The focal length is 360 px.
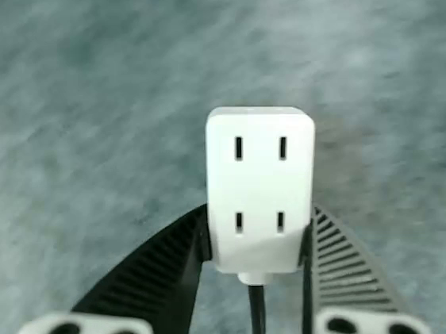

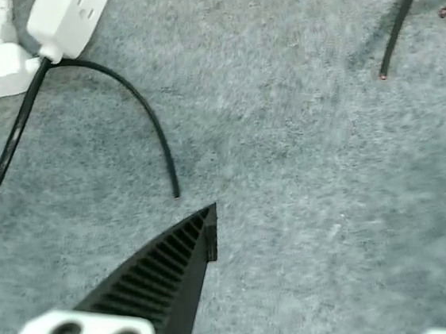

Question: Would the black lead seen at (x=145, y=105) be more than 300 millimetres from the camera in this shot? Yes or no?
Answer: No

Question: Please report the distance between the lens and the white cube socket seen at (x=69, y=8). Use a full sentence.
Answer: The white cube socket seen at (x=69, y=8) appears at a camera distance of 195 millimetres.

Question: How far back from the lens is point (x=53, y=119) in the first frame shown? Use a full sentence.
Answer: From the lens, point (x=53, y=119) in the first frame shown is about 121 millimetres away.

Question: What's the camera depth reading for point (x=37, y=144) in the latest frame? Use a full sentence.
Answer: The camera's distance to point (x=37, y=144) in the latest frame comes out to 217 millimetres.

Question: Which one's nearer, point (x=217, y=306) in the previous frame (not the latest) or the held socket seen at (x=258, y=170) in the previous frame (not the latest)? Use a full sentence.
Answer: Comparing point (x=217, y=306) in the previous frame (not the latest) and the held socket seen at (x=258, y=170) in the previous frame (not the latest), the smaller distance from the camera belongs to the held socket seen at (x=258, y=170) in the previous frame (not the latest).

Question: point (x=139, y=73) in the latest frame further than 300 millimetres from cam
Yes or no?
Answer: No

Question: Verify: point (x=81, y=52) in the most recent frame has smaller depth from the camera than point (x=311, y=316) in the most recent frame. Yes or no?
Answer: No

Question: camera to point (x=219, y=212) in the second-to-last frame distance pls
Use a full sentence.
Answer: Point (x=219, y=212) in the second-to-last frame sits 108 millimetres from the camera.

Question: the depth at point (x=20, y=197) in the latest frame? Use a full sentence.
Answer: Point (x=20, y=197) in the latest frame appears at a camera distance of 214 millimetres.

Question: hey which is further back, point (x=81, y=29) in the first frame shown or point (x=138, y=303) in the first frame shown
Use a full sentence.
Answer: Of point (x=81, y=29) in the first frame shown and point (x=138, y=303) in the first frame shown, the one with the larger depth is point (x=81, y=29) in the first frame shown.

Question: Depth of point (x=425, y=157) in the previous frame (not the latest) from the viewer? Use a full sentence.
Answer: The range from the camera to point (x=425, y=157) in the previous frame (not the latest) is 111 millimetres.

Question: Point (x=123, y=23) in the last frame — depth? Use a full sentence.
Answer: The camera's distance to point (x=123, y=23) in the last frame comes out to 220 millimetres.

